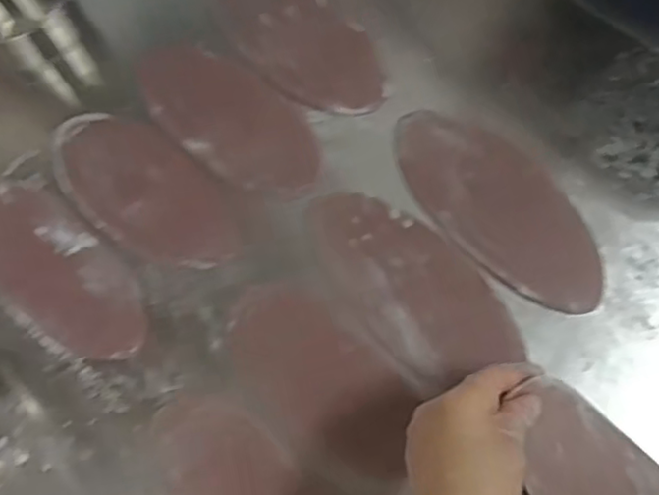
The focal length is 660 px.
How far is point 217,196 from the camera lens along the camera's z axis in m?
0.537

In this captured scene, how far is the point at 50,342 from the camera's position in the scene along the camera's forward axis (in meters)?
0.507

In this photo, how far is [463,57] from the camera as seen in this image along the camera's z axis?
961 mm

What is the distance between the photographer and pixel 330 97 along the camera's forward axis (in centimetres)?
56.8

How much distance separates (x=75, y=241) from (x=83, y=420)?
0.139m

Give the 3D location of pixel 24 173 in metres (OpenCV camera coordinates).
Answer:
(-0.252, -0.061, 0.545)

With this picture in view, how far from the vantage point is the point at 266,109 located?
557mm

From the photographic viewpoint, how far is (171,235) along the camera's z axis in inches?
20.87

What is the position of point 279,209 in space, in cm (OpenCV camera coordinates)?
(-4.0, -3.0, 53.3)

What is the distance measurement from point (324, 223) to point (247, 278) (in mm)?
76

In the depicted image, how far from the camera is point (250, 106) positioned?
21.91 inches

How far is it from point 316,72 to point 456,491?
1.180ft

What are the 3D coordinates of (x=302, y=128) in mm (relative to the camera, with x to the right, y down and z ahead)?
(-22, -100, 557)

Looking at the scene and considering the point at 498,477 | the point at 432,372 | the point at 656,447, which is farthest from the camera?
the point at 656,447

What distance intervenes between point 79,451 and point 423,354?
0.265 metres

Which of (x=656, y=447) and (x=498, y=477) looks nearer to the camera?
(x=498, y=477)

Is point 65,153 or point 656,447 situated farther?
point 656,447

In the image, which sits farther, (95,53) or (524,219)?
(95,53)

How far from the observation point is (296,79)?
1.869 feet

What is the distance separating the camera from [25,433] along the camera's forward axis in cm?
49.5

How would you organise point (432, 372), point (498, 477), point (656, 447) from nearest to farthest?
1. point (498, 477)
2. point (432, 372)
3. point (656, 447)

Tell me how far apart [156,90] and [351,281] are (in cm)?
23.0

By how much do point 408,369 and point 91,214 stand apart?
0.913 feet
